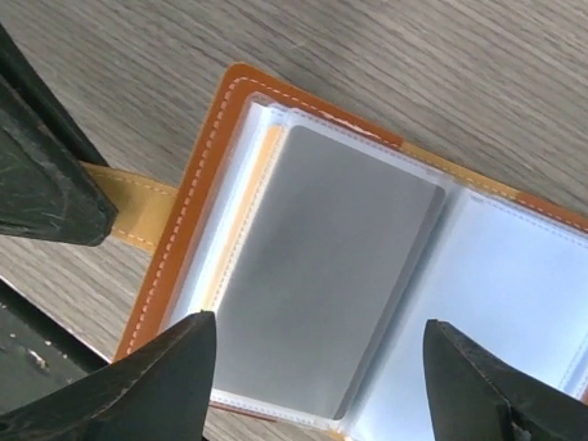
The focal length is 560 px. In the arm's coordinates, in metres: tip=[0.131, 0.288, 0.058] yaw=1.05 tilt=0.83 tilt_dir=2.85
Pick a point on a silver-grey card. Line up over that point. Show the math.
Silver-grey card: at (339, 233)
Spot straight below the gripper: (333, 316)
Error right in the picture ≈ 0.003 m
Error up in the picture ≈ 0.026 m
Picture right, in the arm's axes = (cos(yaw), sin(yaw)) = (cos(1.05), sin(1.05)) = (0.498, 0.867)
Picture up, in the arm's axes = (-sin(yaw), cos(yaw)) = (-0.867, 0.498)
Move = error right × picture right + error up × picture up = 0.003 × (0.498, 0.867) + 0.026 × (-0.867, 0.498) = (-0.021, 0.016) m
Target = tip + move = (0.131, 0.288) + (-0.021, 0.016) = (0.110, 0.304) m
Length of the move = √((-0.021)² + 0.016²) = 0.026 m
Lined up before the move (within 0.02 m)? 0.026 ≥ 0.02, so no
